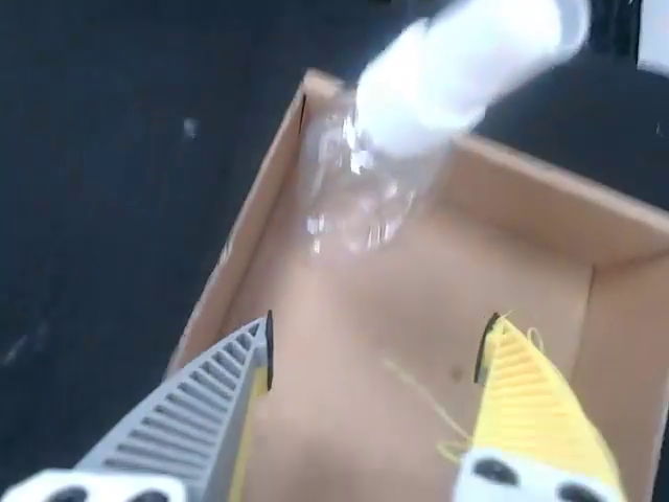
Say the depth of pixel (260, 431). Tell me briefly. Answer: Approximately 7 in.
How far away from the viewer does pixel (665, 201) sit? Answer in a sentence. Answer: That's 9 in.
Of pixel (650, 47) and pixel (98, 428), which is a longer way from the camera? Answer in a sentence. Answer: Pixel (650, 47) lies farther out.
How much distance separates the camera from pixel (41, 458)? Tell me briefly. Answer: Estimated at 7 in.
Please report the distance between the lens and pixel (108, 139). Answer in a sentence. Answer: That's 8 in.
